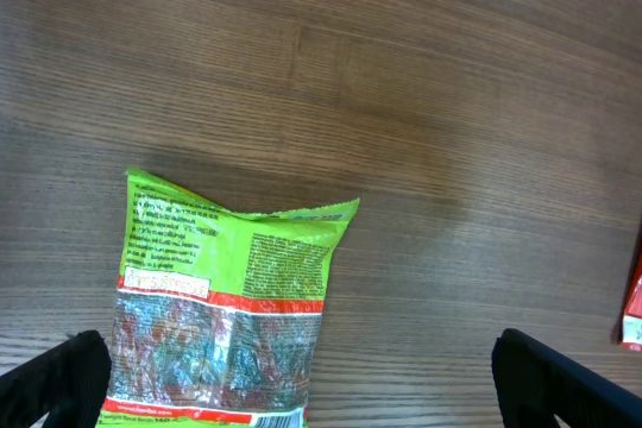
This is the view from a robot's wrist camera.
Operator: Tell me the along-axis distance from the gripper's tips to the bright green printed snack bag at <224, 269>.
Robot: Close to 0.121 m.
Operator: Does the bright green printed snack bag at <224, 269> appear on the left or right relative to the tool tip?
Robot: For the bright green printed snack bag at <224, 269>, it's left.
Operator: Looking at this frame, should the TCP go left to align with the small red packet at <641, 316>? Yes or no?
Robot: no
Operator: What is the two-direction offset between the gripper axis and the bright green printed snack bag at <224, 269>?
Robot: In the gripper's frame, pointing the fingers straight at the bright green printed snack bag at <224, 269> calls for a shift of 0.046 m to the left and 0.057 m down.
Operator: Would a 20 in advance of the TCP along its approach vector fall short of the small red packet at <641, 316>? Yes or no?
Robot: no
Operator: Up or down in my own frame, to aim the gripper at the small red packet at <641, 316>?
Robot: In the tool frame, the vertical direction toward the small red packet at <641, 316> is down.
